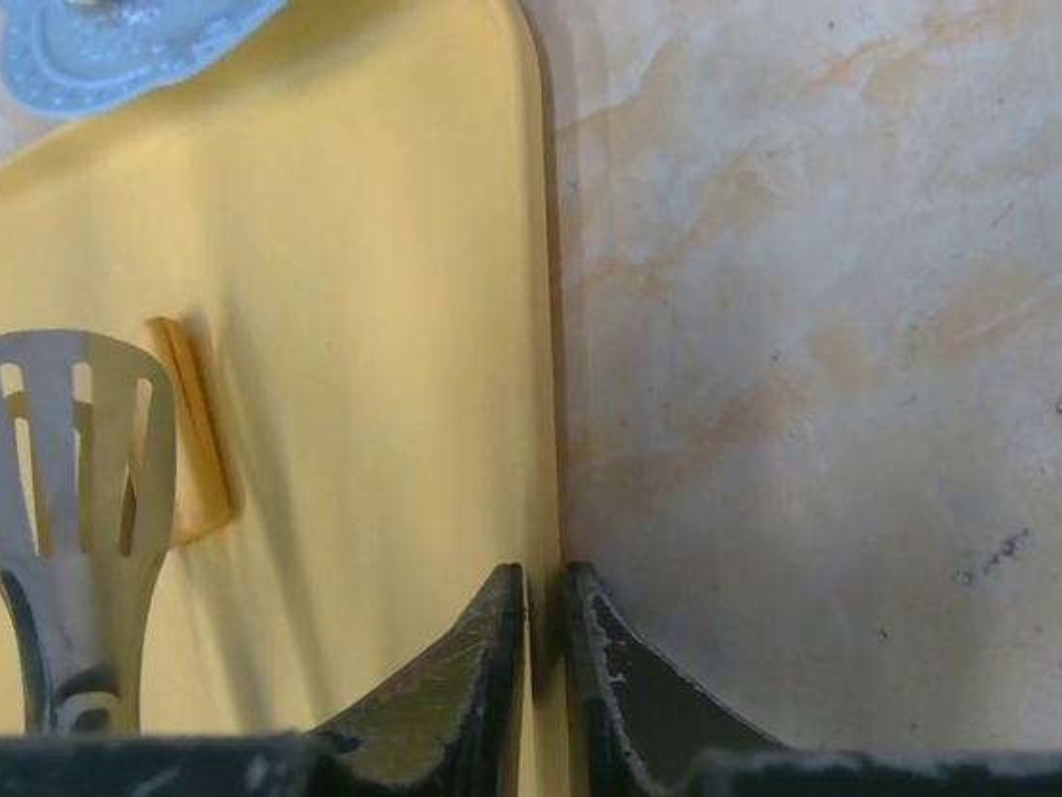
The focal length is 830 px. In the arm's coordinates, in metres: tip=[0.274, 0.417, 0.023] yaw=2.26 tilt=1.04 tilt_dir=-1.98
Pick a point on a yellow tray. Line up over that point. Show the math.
Yellow tray: pixel (296, 206)
Where the gripper would land: (555, 580)
Error right in the picture ≈ -0.071 m
Error up in the picture ≈ 0.081 m
Picture right, in the arm's axes = (cos(yaw), sin(yaw)) = (cos(2.26), sin(2.26)) = (-0.636, 0.772)
Picture up, in the arm's axes = (-sin(yaw), cos(yaw)) = (-0.772, -0.636)
Move = error right * picture right + error up * picture up = -0.071 * (-0.636, 0.772) + 0.081 * (-0.772, -0.636) = (-0.017, -0.106) m
Target = tip + move = (0.274, 0.417) + (-0.017, -0.106) = (0.257, 0.311) m
Length of the move = sqrt((-0.017)^2 + (-0.106)^2) = 0.107 m
Lined up before moving (within 0.02 m)? 0.107 >= 0.02, so no
